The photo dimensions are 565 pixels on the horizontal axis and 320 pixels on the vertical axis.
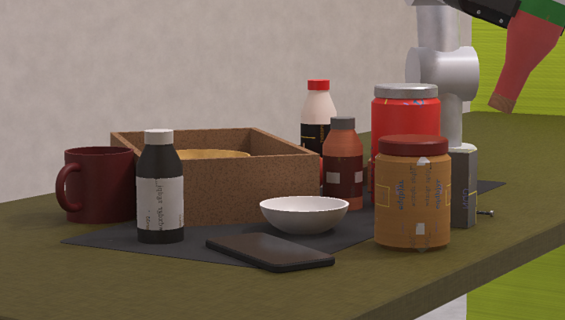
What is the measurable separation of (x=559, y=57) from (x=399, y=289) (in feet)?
5.293

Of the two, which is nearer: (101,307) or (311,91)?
(101,307)

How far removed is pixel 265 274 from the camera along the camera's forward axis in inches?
42.10

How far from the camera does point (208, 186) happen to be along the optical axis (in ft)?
4.243

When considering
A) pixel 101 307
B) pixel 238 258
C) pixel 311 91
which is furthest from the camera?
pixel 311 91

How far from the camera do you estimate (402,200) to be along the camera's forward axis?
1.146 metres

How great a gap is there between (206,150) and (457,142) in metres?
0.395

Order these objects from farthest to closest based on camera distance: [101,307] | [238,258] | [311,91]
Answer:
1. [311,91]
2. [238,258]
3. [101,307]

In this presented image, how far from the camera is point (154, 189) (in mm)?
1191

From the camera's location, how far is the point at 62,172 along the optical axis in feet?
4.212

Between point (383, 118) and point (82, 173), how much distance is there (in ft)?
1.168

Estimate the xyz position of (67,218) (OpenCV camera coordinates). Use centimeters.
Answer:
(-24.8, 6.7, 133.7)

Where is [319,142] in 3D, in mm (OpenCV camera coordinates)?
(50, -24, 1550)

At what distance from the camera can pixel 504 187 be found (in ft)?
5.118

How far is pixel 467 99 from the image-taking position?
5.608 ft

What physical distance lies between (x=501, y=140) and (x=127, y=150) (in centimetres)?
92.3

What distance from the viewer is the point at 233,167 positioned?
1298 mm

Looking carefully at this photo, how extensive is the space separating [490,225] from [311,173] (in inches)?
8.27

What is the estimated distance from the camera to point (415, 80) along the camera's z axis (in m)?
1.694

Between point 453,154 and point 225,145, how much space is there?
1.378ft

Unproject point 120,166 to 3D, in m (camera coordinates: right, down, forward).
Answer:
(-0.183, 0.008, 1.316)

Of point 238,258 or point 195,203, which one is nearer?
point 238,258
